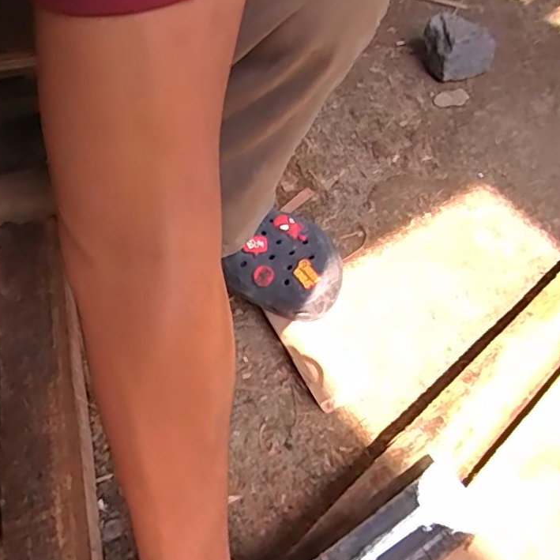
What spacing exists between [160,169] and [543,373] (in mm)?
476

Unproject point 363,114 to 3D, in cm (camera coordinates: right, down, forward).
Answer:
(12.9, -25.4, 81.9)

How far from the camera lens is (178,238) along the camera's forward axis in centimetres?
21.3

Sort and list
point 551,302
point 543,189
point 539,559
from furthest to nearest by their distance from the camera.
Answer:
1. point 543,189
2. point 551,302
3. point 539,559

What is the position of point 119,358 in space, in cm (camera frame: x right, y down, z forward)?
(-7.2, 3.5, 24.2)

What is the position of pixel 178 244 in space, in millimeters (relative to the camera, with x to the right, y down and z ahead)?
(-41, -14, 214)

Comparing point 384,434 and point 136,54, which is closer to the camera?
point 136,54

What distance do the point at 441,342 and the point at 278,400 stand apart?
0.19 m

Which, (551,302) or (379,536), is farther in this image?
(551,302)

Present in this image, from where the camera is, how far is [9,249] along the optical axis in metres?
0.58

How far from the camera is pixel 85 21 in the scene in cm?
16.7

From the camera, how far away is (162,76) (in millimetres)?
180

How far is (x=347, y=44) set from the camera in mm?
256

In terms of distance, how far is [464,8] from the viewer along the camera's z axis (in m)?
0.95

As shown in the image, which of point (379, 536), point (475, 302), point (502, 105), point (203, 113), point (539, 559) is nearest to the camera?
point (203, 113)

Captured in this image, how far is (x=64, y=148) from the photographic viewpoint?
193 millimetres

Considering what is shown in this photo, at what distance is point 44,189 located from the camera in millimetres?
656

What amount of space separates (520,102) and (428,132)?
6.33 inches

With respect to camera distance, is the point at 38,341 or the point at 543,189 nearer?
the point at 38,341

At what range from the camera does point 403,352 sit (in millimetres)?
615

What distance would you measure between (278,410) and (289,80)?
38.2 cm

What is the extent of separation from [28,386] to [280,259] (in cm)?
27.3

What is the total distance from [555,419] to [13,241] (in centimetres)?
57.7
